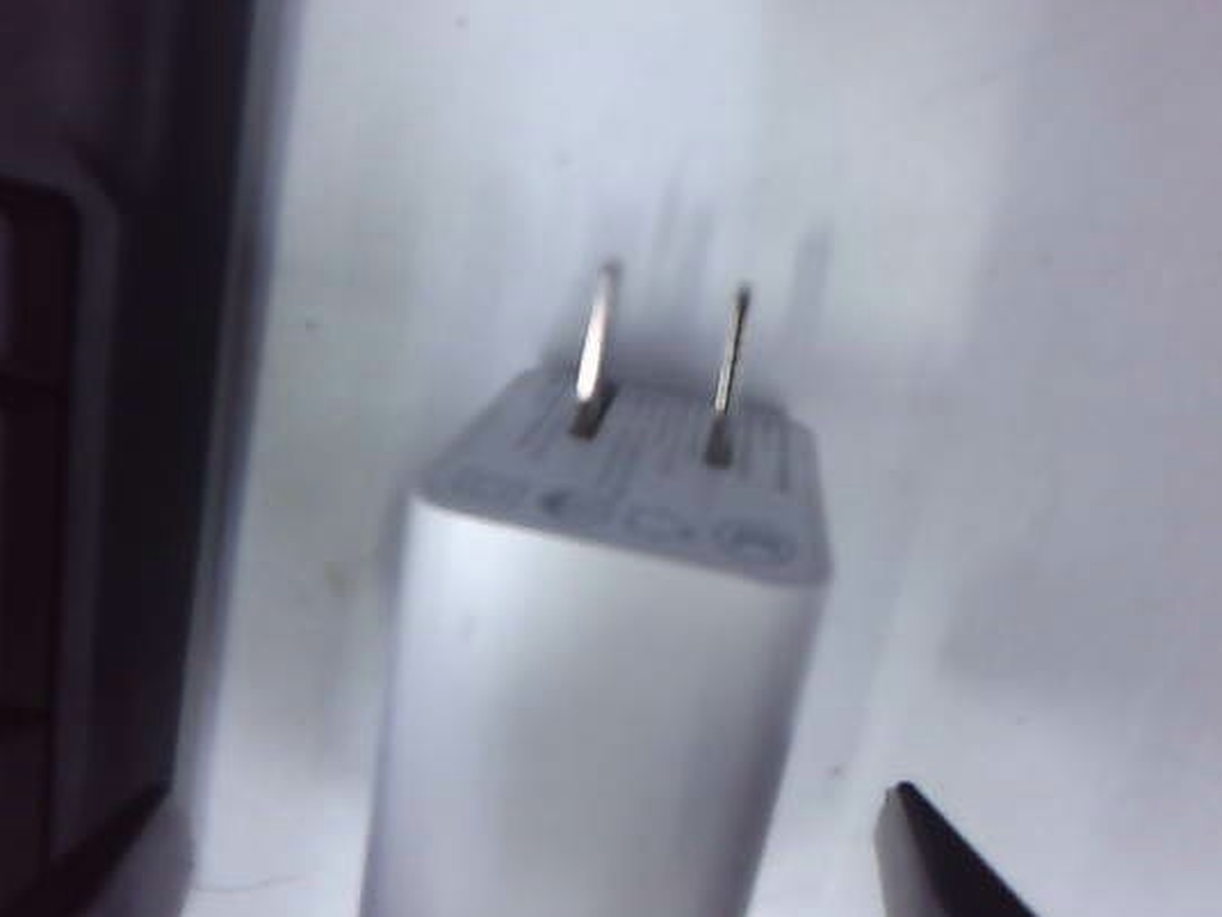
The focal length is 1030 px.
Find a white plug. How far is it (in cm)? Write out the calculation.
Position in the image: (618, 557)
Opposite edges: (400, 596), (807, 645)
Apparent size = √((807 - 400)² + (645 - 596)²) = 410 px
Physical size ≈ 3.1 cm
Depth = focal length · physical size / apparent size = 1030 · 3.1 / 410 = 7.8 cm
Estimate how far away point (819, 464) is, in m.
0.115
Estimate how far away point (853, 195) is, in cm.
10.7
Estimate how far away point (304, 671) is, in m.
0.128
